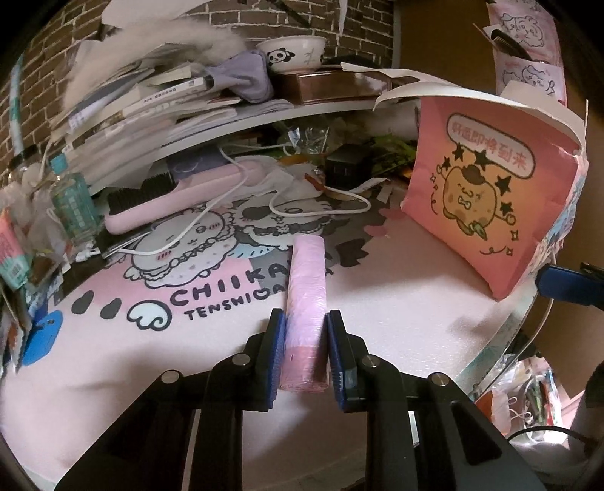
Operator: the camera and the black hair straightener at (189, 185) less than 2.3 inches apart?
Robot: I can't tell, because I don't see any black hair straightener.
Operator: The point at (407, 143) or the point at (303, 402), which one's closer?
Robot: the point at (303, 402)
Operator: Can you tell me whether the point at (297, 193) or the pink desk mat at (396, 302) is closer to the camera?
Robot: the pink desk mat at (396, 302)
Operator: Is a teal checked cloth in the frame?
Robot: nope
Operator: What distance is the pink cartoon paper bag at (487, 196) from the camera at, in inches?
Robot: 4.9 inches
